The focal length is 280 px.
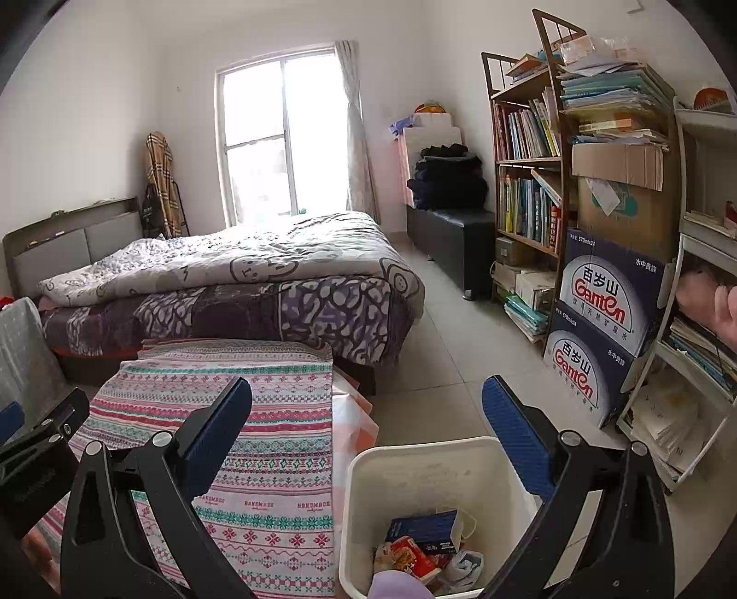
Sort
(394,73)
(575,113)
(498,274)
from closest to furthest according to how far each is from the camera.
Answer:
(575,113) < (498,274) < (394,73)

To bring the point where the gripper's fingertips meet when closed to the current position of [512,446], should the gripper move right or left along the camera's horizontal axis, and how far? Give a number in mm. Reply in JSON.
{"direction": "right", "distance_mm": 47}

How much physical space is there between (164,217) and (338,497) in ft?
9.030

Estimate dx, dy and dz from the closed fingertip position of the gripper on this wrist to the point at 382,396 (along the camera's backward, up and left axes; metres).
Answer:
(-0.679, -0.243, -0.039)

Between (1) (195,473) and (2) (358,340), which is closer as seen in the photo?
(1) (195,473)

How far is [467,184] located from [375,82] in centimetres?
144.1

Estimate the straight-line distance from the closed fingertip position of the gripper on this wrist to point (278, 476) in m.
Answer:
0.287

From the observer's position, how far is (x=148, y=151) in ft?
5.878

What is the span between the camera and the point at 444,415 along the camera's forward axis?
2.338ft

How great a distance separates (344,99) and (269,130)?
0.780 m

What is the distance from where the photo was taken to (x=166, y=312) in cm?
67.9

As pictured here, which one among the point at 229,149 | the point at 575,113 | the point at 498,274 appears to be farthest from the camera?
the point at 229,149

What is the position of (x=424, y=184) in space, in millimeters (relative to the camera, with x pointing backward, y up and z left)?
(-1727, 761, -365)

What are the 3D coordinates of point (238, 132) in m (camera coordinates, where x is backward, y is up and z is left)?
(-2.256, 1.680, 1.299)

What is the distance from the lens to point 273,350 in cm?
60.3

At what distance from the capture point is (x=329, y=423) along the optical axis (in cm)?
39.7

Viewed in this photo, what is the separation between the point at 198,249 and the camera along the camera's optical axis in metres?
1.294

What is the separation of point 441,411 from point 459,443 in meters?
0.415

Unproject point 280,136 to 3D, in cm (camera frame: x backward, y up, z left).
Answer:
(-231.2, 159.0, 85.0)

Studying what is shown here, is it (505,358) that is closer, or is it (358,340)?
(358,340)

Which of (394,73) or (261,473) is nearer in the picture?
(261,473)

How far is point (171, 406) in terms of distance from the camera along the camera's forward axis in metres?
0.419

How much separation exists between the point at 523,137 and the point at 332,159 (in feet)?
6.580

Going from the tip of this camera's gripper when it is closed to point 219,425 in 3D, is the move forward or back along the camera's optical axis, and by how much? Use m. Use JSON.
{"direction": "back", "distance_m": 0.055}

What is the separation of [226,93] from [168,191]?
3.824 feet

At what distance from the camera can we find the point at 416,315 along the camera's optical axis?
80.2 centimetres

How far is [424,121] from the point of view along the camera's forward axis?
187.3cm
